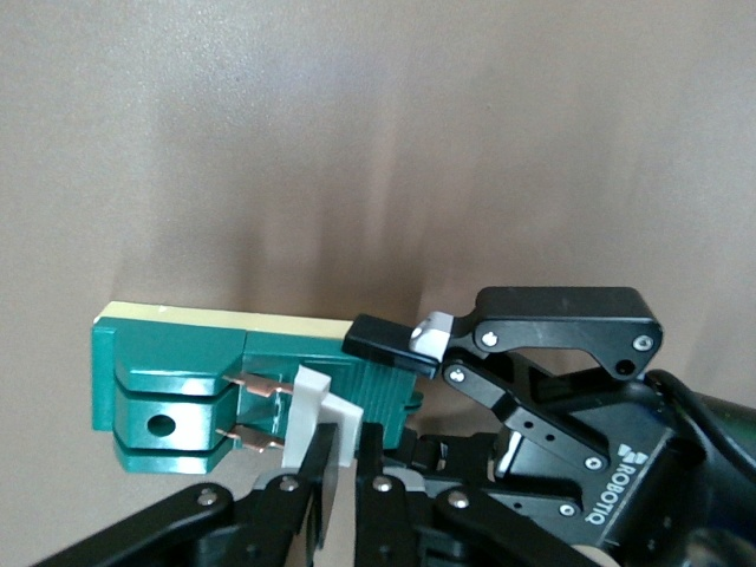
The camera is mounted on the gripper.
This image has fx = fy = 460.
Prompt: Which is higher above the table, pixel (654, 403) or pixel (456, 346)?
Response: pixel (654, 403)

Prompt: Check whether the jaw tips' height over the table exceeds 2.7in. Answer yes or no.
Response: no

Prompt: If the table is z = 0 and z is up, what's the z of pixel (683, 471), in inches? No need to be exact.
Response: 3in

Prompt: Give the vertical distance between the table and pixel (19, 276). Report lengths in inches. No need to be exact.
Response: 0in

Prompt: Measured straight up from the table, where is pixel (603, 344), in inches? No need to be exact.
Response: 3in

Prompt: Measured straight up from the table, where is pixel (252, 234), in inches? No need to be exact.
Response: 0in

